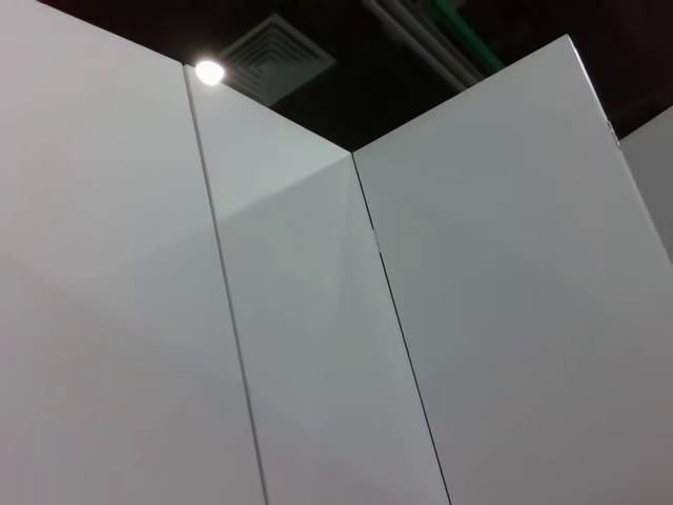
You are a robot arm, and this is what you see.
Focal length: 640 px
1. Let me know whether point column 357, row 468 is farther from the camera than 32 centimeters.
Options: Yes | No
Yes
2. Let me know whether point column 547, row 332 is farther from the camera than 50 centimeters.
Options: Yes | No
Yes
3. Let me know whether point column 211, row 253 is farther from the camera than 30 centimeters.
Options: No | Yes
Yes
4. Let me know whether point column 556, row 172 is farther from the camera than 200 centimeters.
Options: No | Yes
No
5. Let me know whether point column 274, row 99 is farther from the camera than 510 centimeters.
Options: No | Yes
No
